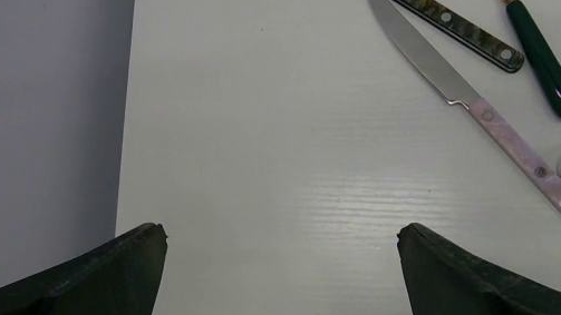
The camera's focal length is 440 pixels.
Query: Printing this photo line by line beginning at the top, would the pink-handled knife at pixel <408, 39> start printing later than the dark teal handle at pixel <559, 91>?
Result: no
Query: Relative to the pink-handled knife at pixel <408, 39>, which way, right or left in the camera view, is the gripper's sideways misalignment?
Result: left
Query: If the robot was trying to centre the pink-handled knife at pixel <408, 39>, did its aim overshoot to the right?
Result: no
Query: If you push the dark teal handle at pixel <559, 91> toward the centre of the photo, on which side of it are you, left or right?
Result: right
